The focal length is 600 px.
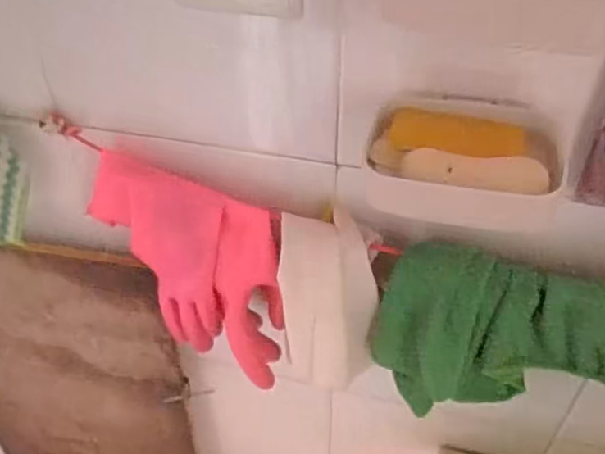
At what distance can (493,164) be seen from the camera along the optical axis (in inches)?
13.99

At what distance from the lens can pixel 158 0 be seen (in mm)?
497

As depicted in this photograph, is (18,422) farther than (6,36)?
Yes

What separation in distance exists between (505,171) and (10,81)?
413 mm

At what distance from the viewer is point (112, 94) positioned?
0.52 metres

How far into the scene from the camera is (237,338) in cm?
53.0

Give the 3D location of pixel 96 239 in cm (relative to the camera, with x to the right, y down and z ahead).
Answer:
(-20.6, 1.3, 59.7)

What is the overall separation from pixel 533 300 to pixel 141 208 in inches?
12.66

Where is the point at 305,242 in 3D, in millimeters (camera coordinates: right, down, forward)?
(2, 12, 458)

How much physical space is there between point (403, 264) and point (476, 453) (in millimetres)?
361

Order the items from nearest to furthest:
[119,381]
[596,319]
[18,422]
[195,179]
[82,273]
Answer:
[596,319] < [195,179] < [82,273] < [119,381] < [18,422]

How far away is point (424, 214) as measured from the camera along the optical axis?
0.37 meters

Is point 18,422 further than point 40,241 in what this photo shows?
Yes

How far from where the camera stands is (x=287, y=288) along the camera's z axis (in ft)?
1.55

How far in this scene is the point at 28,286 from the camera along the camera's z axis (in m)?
0.65

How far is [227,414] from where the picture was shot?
0.78m

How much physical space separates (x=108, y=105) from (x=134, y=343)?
11.47 inches

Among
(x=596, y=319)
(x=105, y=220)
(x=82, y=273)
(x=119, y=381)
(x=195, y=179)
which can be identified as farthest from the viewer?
(x=119, y=381)

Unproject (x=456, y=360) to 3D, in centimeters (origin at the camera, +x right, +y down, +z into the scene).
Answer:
(12.2, 10.6, 47.3)

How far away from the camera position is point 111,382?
741 millimetres

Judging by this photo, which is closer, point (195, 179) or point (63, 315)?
point (195, 179)

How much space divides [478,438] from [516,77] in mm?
474

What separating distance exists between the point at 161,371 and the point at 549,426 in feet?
1.46
